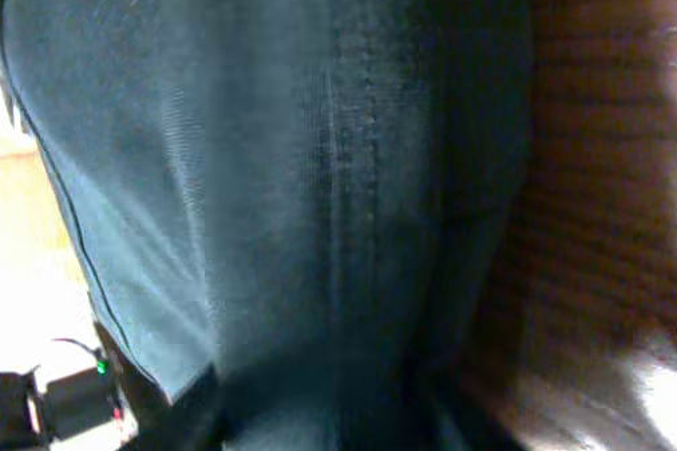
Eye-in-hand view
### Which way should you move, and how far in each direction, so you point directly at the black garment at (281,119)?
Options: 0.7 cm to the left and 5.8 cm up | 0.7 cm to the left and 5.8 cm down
0.7 cm to the left and 5.8 cm up

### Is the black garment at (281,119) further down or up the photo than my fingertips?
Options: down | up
up

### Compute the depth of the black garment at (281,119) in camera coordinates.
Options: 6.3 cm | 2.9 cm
6.3 cm

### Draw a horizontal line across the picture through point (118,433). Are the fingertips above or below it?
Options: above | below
above

